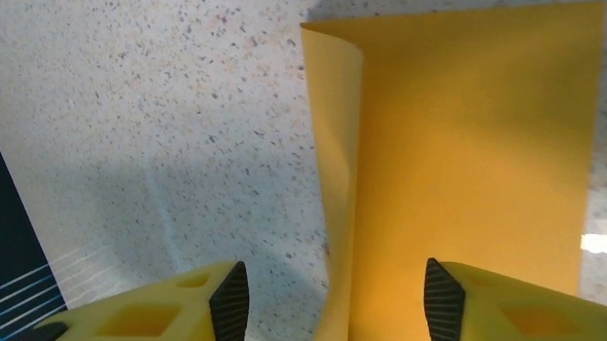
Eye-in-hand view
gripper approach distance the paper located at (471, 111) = 1.7in
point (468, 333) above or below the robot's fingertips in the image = below
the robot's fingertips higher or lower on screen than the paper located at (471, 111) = lower
